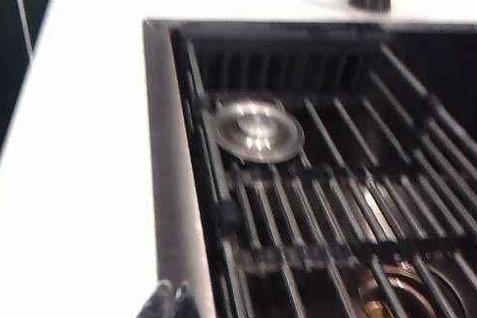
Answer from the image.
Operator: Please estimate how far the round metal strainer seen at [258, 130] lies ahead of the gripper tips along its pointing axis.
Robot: 27.3 cm.
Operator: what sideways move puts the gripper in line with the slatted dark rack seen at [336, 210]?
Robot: 10.1 cm to the right.
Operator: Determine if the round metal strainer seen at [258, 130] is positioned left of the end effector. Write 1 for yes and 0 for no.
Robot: 0
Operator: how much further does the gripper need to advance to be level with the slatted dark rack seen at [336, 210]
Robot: 20.9 cm.
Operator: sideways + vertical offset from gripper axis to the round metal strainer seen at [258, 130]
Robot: 4.3 cm to the right, then 11.5 cm down.
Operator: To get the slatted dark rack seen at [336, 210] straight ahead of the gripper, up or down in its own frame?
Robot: Down.
